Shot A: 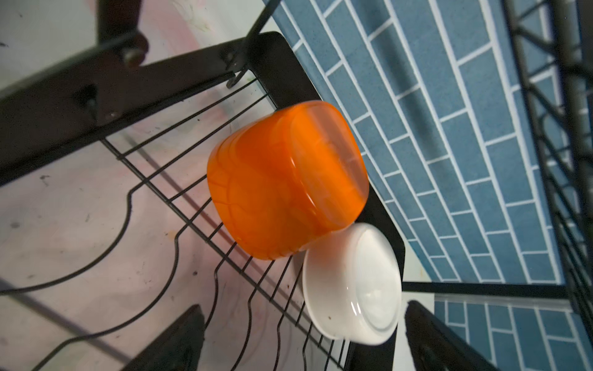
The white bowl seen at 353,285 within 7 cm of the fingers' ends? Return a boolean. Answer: false
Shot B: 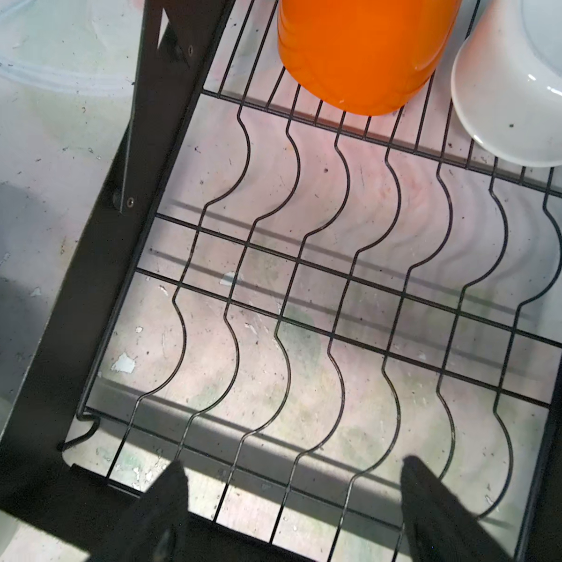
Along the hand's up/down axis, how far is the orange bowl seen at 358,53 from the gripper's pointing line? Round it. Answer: up 12 cm
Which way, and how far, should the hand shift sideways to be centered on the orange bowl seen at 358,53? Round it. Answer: right 4 cm
